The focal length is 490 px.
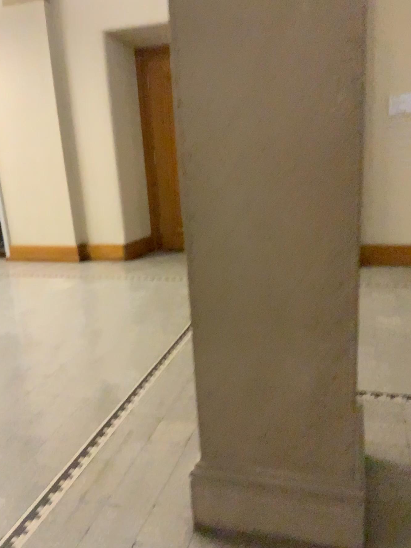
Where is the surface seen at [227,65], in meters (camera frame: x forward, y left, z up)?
(1.40, -0.06, 0.60)

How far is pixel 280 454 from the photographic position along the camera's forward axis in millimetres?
1680

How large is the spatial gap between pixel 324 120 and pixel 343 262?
0.41 m

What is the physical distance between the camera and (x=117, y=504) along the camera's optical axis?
6.64 ft

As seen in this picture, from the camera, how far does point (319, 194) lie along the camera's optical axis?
1423 mm

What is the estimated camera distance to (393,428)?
2.43 meters

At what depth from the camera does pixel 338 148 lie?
1380 mm

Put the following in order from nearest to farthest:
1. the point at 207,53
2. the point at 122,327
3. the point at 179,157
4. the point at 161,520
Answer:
the point at 207,53 → the point at 179,157 → the point at 161,520 → the point at 122,327

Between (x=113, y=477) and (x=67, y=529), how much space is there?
0.33 m

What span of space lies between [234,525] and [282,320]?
795 mm

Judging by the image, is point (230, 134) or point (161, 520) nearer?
point (230, 134)

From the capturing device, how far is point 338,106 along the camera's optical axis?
1.34m

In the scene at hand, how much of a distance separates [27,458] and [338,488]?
1.49 meters

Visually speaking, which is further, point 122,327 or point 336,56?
point 122,327

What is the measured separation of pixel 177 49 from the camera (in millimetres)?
1422

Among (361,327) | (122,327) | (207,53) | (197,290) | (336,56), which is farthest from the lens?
(122,327)

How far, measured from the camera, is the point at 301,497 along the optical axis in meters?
1.67

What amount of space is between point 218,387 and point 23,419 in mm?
1519

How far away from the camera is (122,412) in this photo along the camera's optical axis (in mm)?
2715

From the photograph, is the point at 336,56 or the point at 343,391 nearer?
the point at 336,56

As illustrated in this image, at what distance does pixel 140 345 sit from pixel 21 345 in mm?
941

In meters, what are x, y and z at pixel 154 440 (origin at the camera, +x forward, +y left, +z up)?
(2.45, 0.26, -0.83)

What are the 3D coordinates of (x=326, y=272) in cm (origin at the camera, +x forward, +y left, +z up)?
(147, -36, 1)
